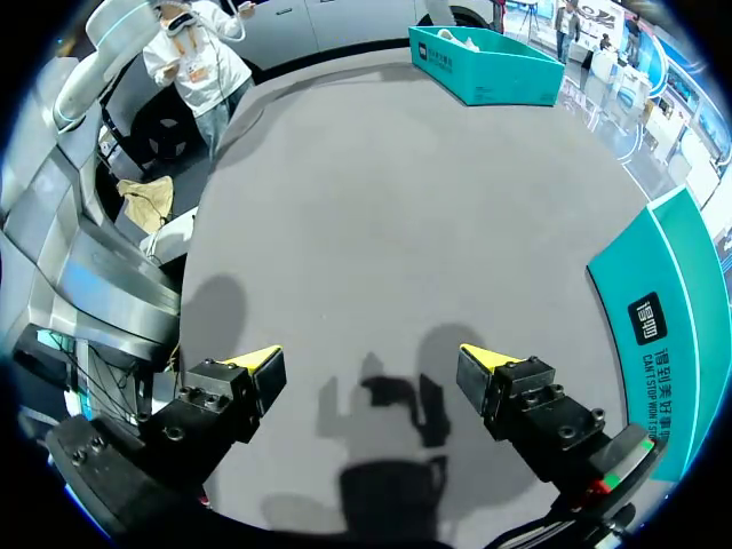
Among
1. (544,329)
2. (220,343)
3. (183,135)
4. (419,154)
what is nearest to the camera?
(544,329)

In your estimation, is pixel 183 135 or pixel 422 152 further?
pixel 183 135

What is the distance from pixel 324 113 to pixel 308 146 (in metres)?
0.133

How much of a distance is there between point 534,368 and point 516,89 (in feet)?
2.002

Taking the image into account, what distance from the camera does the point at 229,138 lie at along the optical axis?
0.520m

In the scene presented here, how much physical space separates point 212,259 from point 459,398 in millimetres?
402

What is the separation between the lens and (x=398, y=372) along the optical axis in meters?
0.232

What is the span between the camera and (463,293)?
25.8cm

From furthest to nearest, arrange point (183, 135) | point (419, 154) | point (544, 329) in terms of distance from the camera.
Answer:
1. point (183, 135)
2. point (419, 154)
3. point (544, 329)

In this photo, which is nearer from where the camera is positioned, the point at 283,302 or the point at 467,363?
the point at 467,363

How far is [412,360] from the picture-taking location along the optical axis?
0.235 metres

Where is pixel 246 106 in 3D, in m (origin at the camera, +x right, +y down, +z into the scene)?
(-0.424, -0.534, 0.619)

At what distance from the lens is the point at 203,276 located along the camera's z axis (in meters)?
0.327

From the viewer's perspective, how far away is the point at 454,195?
319mm

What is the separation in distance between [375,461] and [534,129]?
62.6 centimetres

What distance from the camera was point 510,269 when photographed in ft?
0.852

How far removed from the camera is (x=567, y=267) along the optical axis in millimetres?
245

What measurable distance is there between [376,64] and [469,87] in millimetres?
419

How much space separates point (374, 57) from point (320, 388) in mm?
1001

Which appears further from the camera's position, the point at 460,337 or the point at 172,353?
the point at 172,353

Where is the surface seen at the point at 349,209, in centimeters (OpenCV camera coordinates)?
(-3.0, -7.5, 33.3)

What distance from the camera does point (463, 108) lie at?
0.422m

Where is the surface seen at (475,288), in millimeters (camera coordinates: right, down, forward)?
(119, 29, 258)
